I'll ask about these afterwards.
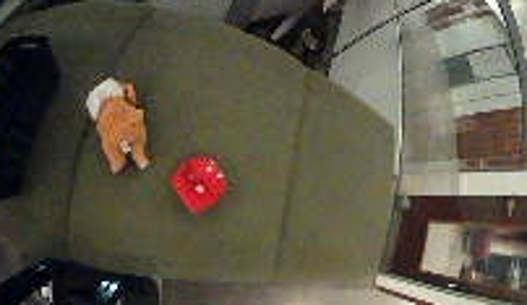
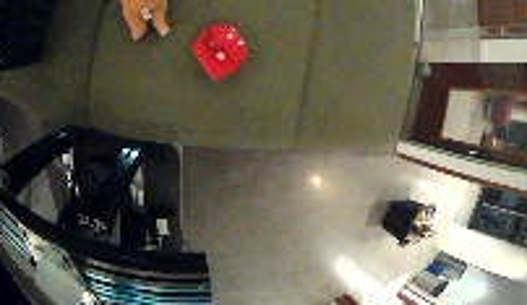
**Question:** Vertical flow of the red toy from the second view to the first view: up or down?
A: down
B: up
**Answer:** A: down

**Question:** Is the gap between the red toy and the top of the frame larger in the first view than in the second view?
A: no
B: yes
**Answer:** B: yes

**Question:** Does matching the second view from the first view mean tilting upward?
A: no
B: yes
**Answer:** A: no

